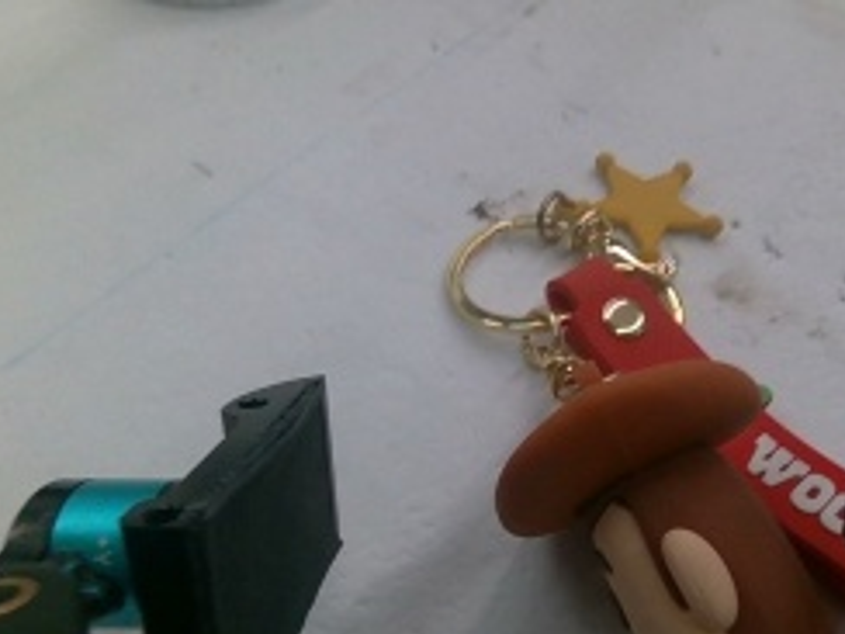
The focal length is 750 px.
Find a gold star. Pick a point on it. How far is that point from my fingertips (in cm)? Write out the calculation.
Where the fingertips would meet: at (590, 466), depth ≈ 11.4 cm
Gold star: at (656, 199), depth ≈ 15.5 cm
Ahead = object depth - fingertip depth = 15.5 - 11.4 = 4.1 cm
Right of the fingertips ≈ 1.7 cm
Down from the fingertips ≈ -5.2 cm
Distance = √(ahead² + right² + down²) = √(4.1² + 1.7² + (-5.2)²) = 6.8 cm
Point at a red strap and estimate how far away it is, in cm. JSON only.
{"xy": [805, 476], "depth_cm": 11.6}
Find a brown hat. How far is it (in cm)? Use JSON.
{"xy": [628, 438], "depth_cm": 8.7}
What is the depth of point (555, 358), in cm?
12.9
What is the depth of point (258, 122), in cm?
15.9
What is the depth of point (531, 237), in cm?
14.7
